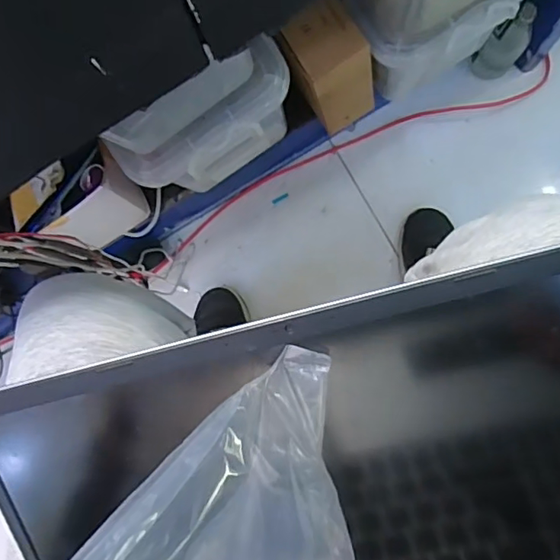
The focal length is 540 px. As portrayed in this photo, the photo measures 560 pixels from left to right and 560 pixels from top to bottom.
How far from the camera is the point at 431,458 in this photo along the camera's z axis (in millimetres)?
400

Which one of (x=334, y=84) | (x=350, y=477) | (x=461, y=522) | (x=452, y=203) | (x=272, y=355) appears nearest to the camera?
(x=272, y=355)

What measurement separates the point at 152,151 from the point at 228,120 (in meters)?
0.100

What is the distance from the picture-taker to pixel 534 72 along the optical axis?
951 mm

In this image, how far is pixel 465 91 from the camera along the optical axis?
3.225 feet

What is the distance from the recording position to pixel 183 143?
2.222 ft

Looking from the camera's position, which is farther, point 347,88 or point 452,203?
point 452,203

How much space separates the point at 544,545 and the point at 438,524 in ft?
0.211

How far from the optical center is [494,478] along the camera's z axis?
37.6cm

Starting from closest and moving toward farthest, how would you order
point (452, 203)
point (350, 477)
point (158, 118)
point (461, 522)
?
1. point (461, 522)
2. point (350, 477)
3. point (158, 118)
4. point (452, 203)

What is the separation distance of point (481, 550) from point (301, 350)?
20.2 cm

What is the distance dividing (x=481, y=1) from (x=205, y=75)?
1.100ft

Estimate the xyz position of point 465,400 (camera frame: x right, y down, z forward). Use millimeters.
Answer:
(149, 97, 439)

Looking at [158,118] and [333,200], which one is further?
[333,200]

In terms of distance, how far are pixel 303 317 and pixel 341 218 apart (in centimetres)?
74.2

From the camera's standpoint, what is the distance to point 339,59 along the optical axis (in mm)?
678

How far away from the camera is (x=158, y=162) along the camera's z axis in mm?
682

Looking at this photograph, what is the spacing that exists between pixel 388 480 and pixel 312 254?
0.643 meters

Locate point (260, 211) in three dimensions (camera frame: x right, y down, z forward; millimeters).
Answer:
(-37, -127, 1011)

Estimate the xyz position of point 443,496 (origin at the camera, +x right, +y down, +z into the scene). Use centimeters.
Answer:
(11.3, 15.0, 37.6)

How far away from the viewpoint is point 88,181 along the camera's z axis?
73.6 centimetres

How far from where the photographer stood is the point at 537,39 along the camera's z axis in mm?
859

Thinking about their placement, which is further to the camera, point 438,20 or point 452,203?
point 452,203
